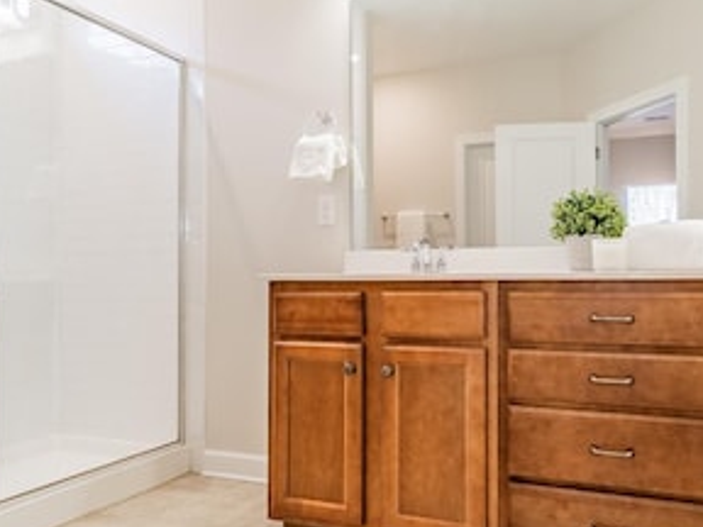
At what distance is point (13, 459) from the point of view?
2440 mm

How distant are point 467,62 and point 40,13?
1.84m

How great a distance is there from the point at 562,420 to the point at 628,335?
0.94 feet

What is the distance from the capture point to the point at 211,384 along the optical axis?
106 inches

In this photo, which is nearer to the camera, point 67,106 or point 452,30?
point 452,30

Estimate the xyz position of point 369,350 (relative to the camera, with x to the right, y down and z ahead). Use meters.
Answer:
(0.08, 0.27, 1.70)

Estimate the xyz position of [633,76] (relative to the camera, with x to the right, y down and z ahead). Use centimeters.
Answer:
(97, -63, 177)

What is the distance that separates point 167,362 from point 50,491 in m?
0.71

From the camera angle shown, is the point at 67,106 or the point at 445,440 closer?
the point at 445,440

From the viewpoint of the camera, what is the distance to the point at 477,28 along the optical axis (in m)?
2.07

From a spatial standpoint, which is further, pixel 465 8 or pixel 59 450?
pixel 59 450

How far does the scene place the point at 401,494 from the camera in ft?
5.29

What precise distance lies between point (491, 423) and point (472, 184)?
3.00 feet

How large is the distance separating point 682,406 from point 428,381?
68 cm

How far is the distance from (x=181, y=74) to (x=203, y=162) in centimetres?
43

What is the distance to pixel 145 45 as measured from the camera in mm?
2751

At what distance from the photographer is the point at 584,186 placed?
1.81m

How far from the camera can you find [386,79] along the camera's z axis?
7.39 feet

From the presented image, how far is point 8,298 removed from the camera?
8.60 feet

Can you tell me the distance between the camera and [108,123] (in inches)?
114

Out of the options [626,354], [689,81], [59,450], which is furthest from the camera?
[59,450]

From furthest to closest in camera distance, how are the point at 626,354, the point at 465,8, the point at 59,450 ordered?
the point at 59,450, the point at 465,8, the point at 626,354

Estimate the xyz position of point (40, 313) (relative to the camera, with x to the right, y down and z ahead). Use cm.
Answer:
(-134, 23, 277)
